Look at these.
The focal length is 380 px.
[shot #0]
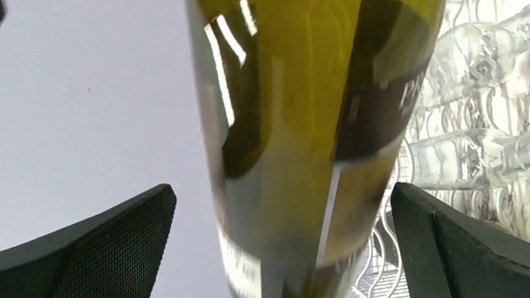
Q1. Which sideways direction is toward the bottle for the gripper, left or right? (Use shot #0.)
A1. right

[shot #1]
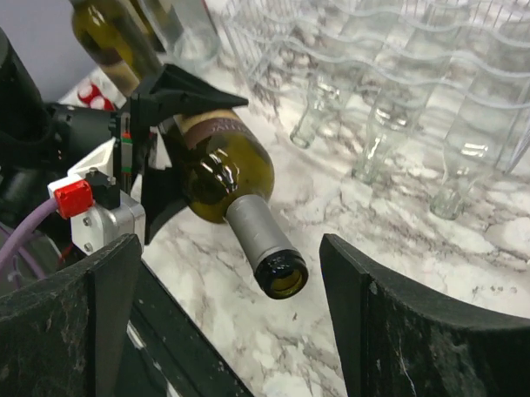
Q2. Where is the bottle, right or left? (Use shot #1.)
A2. left

